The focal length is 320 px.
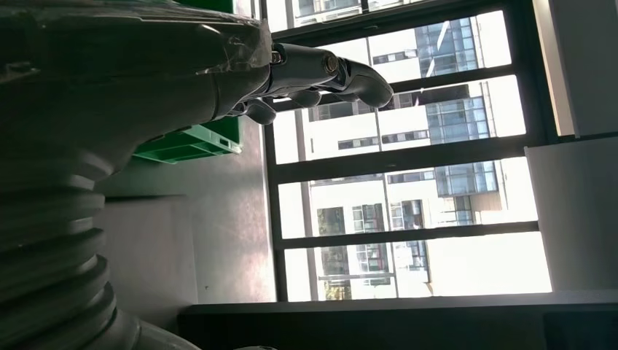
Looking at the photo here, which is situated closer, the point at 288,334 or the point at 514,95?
the point at 288,334

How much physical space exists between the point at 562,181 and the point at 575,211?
0.151 meters

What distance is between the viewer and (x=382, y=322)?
0.296 meters

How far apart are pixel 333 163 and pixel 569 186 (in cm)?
121.6

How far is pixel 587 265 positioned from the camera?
146.7cm

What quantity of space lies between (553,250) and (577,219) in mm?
191

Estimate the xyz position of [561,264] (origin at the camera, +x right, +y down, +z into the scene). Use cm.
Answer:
(120.9, 44.6, 149.7)

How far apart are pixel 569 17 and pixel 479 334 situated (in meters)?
2.103

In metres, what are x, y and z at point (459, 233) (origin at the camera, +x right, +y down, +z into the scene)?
(0.829, 0.344, 1.743)

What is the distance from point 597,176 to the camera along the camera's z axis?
5.011 feet

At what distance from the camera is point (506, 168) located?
173.0cm

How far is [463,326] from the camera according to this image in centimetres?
28.0

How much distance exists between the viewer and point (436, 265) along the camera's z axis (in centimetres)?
178.7

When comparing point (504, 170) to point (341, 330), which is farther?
point (504, 170)

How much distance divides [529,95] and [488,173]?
489 mm

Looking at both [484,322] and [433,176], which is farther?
[433,176]

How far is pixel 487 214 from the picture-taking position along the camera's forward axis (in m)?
1.733

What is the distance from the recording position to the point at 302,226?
1942 millimetres

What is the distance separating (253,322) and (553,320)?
276 millimetres

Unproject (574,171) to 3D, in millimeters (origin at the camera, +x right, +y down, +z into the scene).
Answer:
(1322, -2, 1556)

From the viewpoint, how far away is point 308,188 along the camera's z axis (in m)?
1.969
